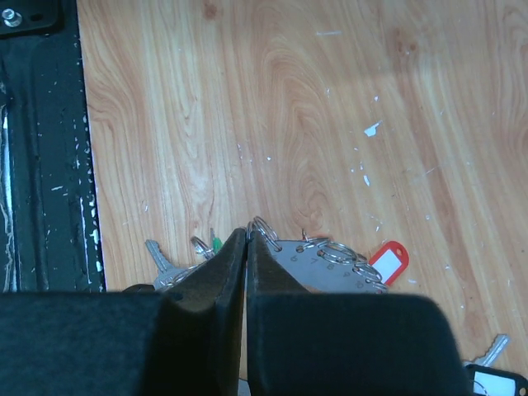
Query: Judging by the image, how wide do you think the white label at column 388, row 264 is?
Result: 1.8 cm.
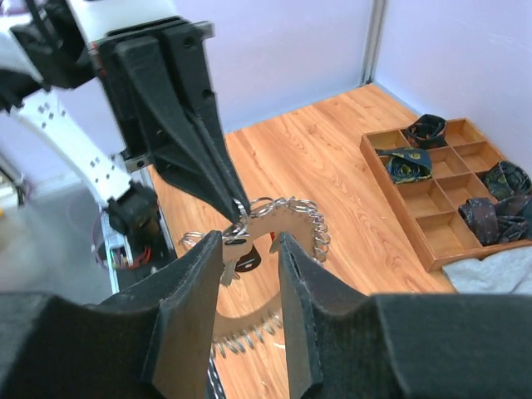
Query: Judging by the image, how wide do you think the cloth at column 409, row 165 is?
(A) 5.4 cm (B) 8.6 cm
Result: (B) 8.6 cm
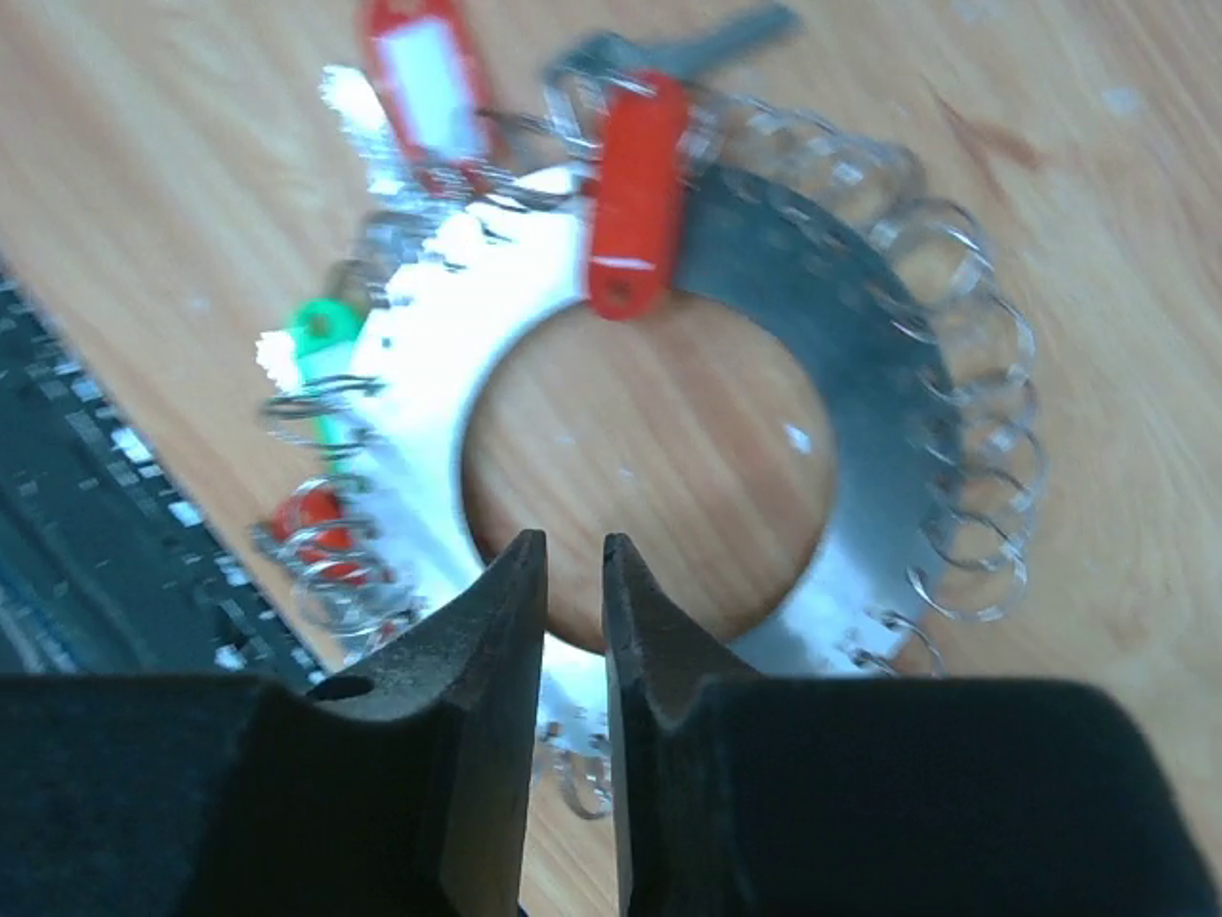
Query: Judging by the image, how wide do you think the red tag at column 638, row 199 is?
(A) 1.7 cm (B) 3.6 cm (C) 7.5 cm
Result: (A) 1.7 cm
